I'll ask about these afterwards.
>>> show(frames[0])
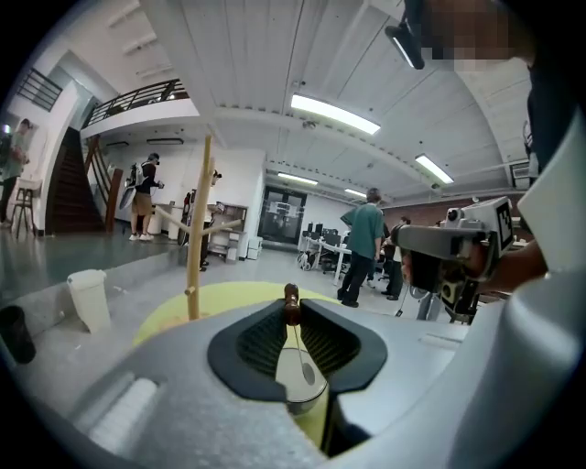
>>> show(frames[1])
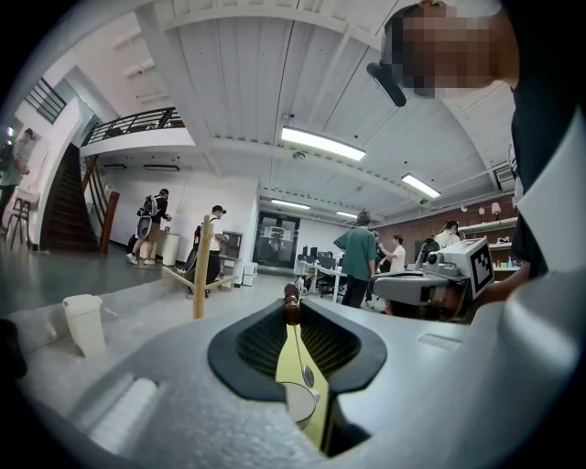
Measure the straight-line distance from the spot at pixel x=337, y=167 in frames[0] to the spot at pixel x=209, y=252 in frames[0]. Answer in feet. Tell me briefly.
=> The distance is about 14.4 ft.
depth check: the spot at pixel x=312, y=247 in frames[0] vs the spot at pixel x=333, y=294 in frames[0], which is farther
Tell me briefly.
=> The spot at pixel x=312, y=247 in frames[0] is further.
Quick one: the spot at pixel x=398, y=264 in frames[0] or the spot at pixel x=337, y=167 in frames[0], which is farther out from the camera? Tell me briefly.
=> It would be the spot at pixel x=337, y=167 in frames[0].
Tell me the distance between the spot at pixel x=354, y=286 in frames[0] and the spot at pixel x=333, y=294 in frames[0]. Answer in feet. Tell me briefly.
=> Straight line: 2.0 ft.
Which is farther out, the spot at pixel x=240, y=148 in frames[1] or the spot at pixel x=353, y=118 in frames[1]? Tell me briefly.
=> The spot at pixel x=240, y=148 in frames[1] lies farther out.
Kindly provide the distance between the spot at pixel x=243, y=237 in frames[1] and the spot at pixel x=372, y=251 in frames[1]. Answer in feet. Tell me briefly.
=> About 9.4 ft apart.
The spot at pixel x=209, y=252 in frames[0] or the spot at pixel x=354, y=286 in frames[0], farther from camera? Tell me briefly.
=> The spot at pixel x=209, y=252 in frames[0] is further away.
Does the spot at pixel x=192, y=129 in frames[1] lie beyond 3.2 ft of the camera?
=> yep
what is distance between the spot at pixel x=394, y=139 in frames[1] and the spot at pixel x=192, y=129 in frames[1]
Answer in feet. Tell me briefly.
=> Estimated: 11.3 ft.
